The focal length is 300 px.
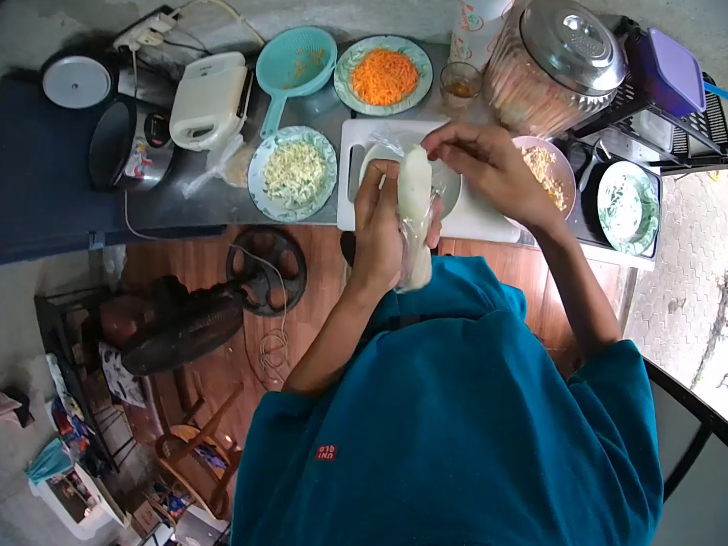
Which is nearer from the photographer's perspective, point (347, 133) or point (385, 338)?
point (385, 338)

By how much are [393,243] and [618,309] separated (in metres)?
1.811

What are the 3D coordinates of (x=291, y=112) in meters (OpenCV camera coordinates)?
(-0.186, -0.413, 0.677)

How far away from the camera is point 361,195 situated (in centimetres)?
27.9

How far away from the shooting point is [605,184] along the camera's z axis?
49.1 cm

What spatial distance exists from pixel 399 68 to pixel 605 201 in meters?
0.551

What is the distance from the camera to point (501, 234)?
0.660m

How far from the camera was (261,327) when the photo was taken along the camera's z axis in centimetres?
158.7

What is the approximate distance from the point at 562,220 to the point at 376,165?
0.605ft

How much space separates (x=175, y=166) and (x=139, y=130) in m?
0.197

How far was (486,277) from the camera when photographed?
0.490 meters

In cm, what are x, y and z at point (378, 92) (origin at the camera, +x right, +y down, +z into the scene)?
(3.0, -39.4, 57.1)

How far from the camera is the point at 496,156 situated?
230mm

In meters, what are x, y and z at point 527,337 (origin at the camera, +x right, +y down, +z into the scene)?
(0.188, 0.074, 0.304)

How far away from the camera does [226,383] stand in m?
1.676

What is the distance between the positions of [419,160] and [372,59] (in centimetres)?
51.6

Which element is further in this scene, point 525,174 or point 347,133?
point 347,133

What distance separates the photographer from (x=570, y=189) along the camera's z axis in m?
0.511

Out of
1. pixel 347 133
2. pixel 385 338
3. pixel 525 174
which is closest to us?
pixel 525 174

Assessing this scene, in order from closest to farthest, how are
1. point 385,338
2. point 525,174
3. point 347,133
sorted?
point 525,174 → point 385,338 → point 347,133

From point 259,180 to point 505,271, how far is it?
1149 millimetres

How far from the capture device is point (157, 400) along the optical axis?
1.379 m
